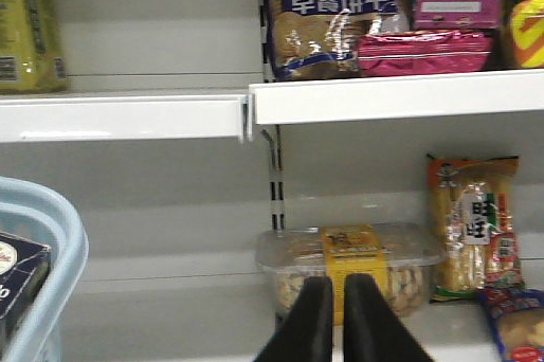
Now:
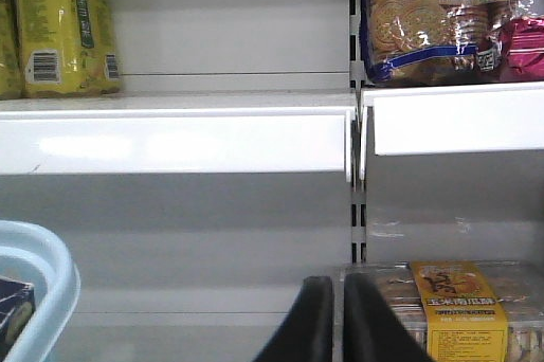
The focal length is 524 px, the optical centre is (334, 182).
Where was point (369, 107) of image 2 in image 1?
[253, 94]
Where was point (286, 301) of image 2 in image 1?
[217, 266]
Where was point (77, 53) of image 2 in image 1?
[32, 57]
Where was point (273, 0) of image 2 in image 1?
[197, 14]
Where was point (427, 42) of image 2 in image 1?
[317, 50]
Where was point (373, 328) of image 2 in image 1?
on the gripper
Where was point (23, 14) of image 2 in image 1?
out of view
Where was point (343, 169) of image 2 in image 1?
[237, 138]
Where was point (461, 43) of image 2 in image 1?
[343, 51]
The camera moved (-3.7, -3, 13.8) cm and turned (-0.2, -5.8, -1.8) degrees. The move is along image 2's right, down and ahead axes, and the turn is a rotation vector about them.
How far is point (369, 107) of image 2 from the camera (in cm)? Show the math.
Match in image 1: (253, 94)
Lens distortion: small
Without the rotation = (253, 94) rotated by (0.2, 5.8, 1.8) degrees = (309, 91)
Shift in x = 309 - 369 = -60 px
Pixels from centre = 309 - 334 = -25 px
Depth = (focal length * move right - pixels from centre * move ahead) / shift = (524 * (-3.7) - (-25) * 13.8) / (-60) = (-1938.8 - (-345)) / (-60) = -1593.8 / (-60) = 26.6 cm
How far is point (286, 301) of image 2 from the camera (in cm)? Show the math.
Match in image 1: (217, 266)
Lens distortion: small
Without the rotation = (217, 266) rotated by (0.2, 5.8, 1.8) degrees = (269, 260)
Shift in y = 260 - 301 = -41 px
Pixels from centre = 260 - 182 = 78 px
Depth = (focal length * move down - pixels from centre * move ahead) / shift = (524 * (-3) - 78 * 13.8) / (-41) = (-1572 - 1076.4) / (-41) = -2648.4 / (-41) = 64.6 cm
